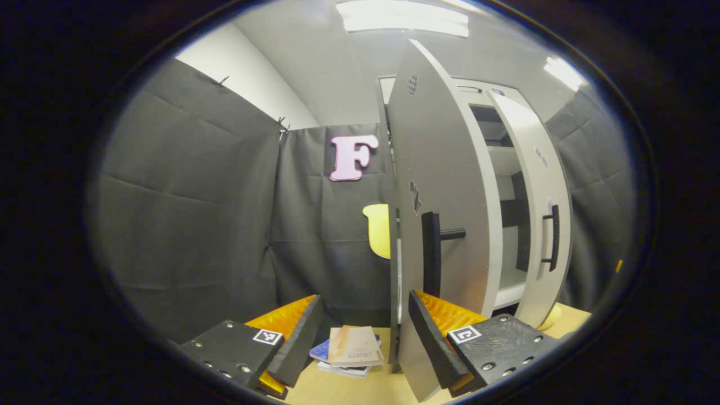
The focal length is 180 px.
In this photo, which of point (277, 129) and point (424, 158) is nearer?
point (424, 158)

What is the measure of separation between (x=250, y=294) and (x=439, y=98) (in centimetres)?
97.8

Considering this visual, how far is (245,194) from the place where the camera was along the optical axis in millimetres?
755

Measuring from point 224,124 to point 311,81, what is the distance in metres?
1.832

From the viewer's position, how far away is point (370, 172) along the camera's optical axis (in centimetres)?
98.0

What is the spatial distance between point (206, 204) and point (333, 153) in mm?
766

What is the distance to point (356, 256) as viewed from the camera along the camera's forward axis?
829 mm

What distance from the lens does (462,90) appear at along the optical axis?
367 millimetres

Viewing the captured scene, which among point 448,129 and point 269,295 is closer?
point 448,129

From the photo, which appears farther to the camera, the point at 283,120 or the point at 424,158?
the point at 283,120

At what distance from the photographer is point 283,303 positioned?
0.765m

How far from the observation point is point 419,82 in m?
0.202

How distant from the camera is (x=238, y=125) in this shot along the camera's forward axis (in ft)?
2.363

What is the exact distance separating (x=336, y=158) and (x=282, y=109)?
4.449 ft

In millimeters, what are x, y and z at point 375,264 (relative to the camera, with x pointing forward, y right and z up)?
(809, 74, -317)

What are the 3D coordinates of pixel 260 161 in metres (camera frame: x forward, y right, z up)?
(0.875, -0.561, 0.278)

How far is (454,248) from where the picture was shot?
0.155 meters
